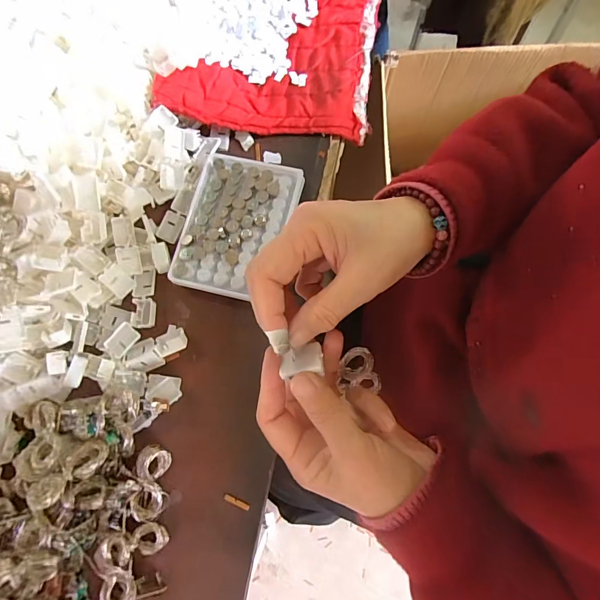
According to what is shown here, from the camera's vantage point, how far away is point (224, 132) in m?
0.39

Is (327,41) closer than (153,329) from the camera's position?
No

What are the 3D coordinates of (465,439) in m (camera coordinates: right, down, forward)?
(0.143, 0.121, 0.332)

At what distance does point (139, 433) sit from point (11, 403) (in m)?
0.10

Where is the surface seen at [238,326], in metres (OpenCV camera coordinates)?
(-0.055, 0.024, 0.342)

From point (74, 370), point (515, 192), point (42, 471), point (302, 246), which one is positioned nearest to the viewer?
point (302, 246)

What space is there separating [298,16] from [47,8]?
240 mm

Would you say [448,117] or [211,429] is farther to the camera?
[448,117]

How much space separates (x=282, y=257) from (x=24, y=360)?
0.26m

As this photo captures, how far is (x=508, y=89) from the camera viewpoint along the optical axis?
29.41 inches

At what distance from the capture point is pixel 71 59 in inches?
13.15

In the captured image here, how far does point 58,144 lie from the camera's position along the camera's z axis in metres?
0.32

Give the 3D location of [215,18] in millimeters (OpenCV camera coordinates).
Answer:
(-92, -305, 416)

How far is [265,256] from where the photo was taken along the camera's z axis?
21.4cm

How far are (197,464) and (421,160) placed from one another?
884mm

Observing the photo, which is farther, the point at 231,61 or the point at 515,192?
the point at 231,61

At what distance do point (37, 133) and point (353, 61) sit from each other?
0.30 m

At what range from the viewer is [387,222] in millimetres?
219

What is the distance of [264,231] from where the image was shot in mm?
348

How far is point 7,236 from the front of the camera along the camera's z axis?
0.999ft

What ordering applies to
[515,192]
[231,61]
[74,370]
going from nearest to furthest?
[515,192] < [74,370] < [231,61]

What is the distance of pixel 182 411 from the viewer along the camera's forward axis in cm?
33.2

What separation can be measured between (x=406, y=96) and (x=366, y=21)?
0.39 m
